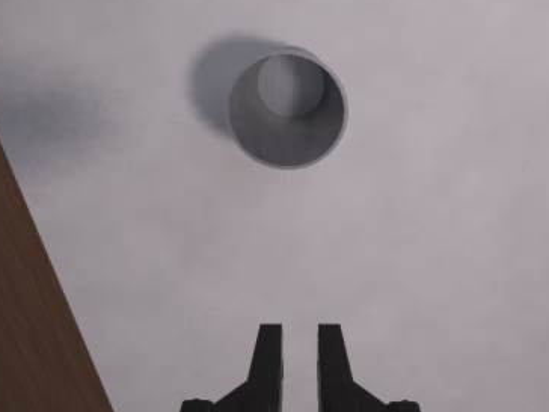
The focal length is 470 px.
As the crow flies, the cup at (287, 109) to point (249, 130) is 2 in.
Checking the cup at (287, 109) against point (21, 184), the farther from the camera turns out to be point (21, 184).
The camera is separated from point (477, 258) by 20 in.
Looking through the camera, point (36, 27) is about 16 in away.
The vector from point (36, 27) to point (21, 184) has a length of 6 in.
In this image, point (166, 138) is behind point (249, 130) by roughly 3 in.
Judging by eye, point (147, 166) is 19 in from the camera.
Point (465, 272) is at a depth of 20 in.
